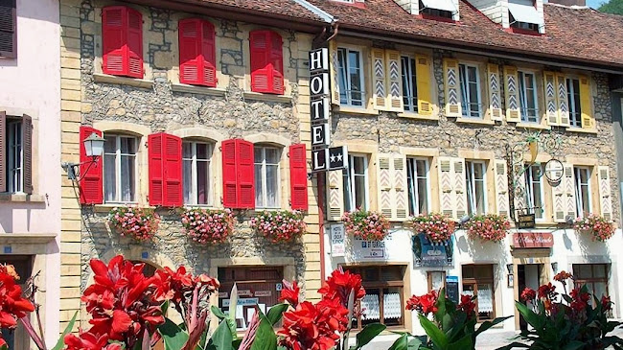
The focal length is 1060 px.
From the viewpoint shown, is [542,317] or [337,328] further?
[542,317]

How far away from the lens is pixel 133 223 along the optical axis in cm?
1792

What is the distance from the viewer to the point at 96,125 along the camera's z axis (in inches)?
709

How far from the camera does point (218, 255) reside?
19.4 metres

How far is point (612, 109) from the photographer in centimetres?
2694

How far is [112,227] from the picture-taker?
58.7ft

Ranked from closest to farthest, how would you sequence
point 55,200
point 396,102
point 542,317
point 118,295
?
point 118,295 < point 542,317 < point 55,200 < point 396,102

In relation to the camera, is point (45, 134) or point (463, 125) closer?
point (45, 134)

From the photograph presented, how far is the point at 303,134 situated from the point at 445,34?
4.59 meters

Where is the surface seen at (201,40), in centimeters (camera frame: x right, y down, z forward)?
(-201, -246, 1947)

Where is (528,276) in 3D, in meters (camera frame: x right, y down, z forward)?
(5.24, 2.45, 25.59)

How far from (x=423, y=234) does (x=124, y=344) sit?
1822cm

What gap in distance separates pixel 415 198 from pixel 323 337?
724 inches

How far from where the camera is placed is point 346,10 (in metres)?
22.6

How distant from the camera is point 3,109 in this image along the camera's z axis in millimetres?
16906

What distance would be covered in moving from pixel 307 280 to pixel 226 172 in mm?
2794

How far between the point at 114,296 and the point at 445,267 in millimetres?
19246

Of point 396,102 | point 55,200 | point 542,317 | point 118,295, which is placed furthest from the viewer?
point 396,102

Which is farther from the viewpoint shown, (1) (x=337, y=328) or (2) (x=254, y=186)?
(2) (x=254, y=186)

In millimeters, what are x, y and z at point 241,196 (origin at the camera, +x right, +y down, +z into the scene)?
(-1307, 391, 19688)

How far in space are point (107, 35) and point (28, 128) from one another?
2.25 metres

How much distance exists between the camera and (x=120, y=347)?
4.14 metres

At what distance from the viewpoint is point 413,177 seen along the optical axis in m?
23.0
